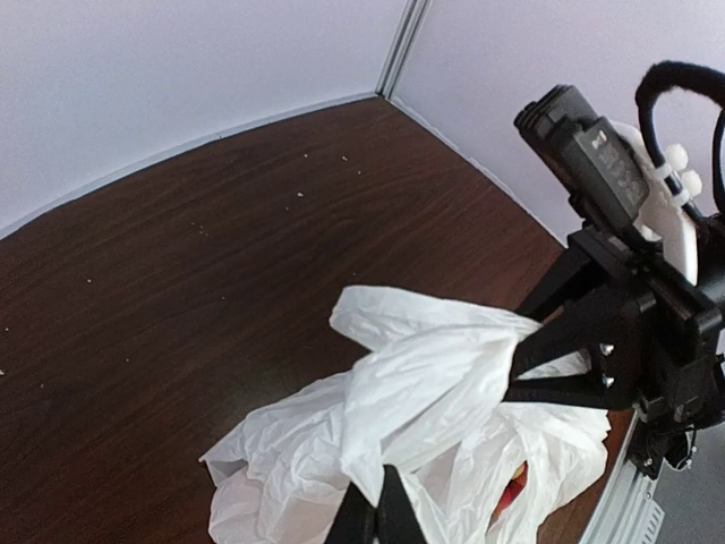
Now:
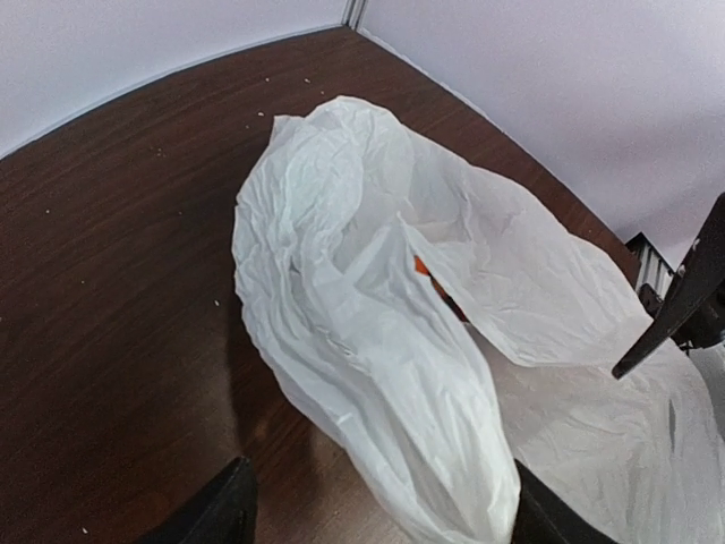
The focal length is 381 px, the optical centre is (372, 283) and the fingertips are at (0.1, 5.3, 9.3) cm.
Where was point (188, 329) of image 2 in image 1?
[234, 416]
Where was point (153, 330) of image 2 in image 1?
[199, 414]
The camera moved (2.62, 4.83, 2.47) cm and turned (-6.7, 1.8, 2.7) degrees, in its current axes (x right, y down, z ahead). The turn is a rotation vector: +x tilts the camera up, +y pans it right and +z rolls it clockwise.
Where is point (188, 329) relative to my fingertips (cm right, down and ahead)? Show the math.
Match in image 1: (234, 416)
Lens distortion: too large to triangulate
Depth ~ 29.0 cm
Right of the camera ~ -15.2 cm
Down from the camera ~ 3.8 cm
Offset = (right, down, depth) - fingertips = (-15.2, 3.8, 29.0) - (0.1, 5.3, 9.3) = (-15.3, -1.5, 19.7) cm
If I closed now, would that point be between the fingertips? no
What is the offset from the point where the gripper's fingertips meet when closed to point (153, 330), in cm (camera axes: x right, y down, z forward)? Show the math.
Match in image 1: (199, 414)
Lens distortion: too large to triangulate
Depth ~ 27.9 cm
Right of the camera ~ -18.1 cm
Down from the camera ~ 3.9 cm
Offset = (right, down, depth) - fingertips = (-18.1, 3.9, 27.9) - (0.1, 5.3, 9.3) = (-18.2, -1.4, 18.6) cm
If I closed now, would that point be between the fingertips? no
